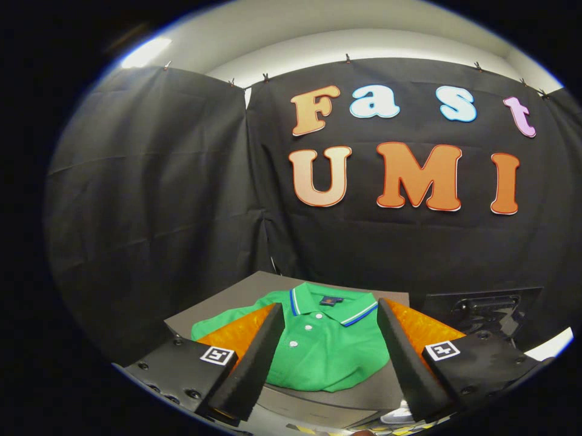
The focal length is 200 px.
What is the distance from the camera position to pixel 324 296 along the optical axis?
38.6 centimetres

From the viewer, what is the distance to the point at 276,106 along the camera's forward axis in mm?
1028

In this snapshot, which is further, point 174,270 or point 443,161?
point 174,270

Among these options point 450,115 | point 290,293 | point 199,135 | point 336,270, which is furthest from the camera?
point 336,270

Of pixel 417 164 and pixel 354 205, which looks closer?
pixel 417 164

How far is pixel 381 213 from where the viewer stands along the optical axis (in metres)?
0.838

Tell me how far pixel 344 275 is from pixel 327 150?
30.56 inches

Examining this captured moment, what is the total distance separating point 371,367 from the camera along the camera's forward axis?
0.561 feet

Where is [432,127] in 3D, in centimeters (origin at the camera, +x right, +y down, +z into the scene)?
(59.7, -48.3, 62.7)

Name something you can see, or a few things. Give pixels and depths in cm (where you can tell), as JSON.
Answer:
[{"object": "black cloth wall", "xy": [149, 200]}, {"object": "shoe", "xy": [398, 416]}, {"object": "green polo shirt", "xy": [324, 351], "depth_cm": 21.0}, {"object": "grey desk", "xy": [227, 299], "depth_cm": 39.0}, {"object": "dark machine", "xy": [481, 309], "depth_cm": 24.1}]

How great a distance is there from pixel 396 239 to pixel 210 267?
0.931 m

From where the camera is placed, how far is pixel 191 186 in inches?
33.86

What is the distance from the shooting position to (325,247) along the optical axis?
41.73 inches

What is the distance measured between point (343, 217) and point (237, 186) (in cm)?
58.9

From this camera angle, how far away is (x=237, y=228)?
105.4 cm

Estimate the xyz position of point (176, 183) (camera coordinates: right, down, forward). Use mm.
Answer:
(-542, -183, 800)

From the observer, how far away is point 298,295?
372 millimetres

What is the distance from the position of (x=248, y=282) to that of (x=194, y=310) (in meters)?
0.180
